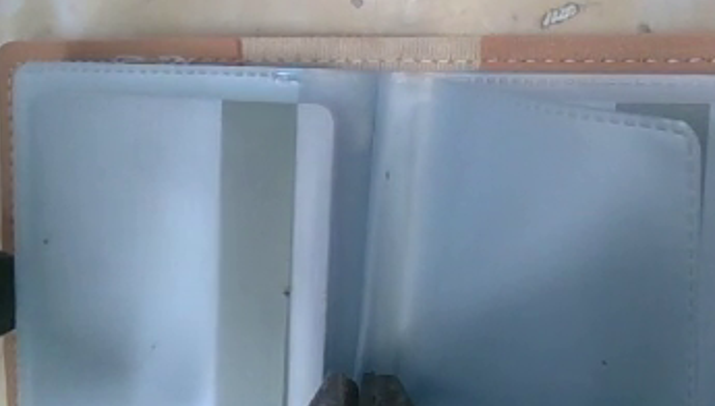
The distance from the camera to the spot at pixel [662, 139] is 4.9 in.
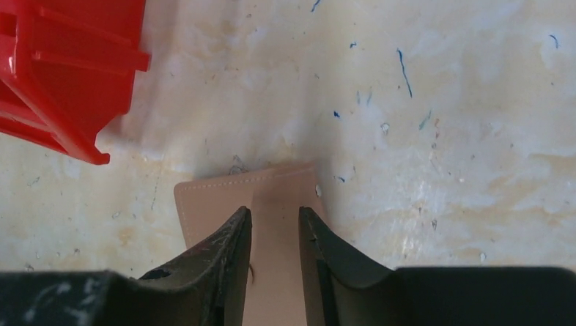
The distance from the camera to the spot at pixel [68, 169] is 7.8 in.
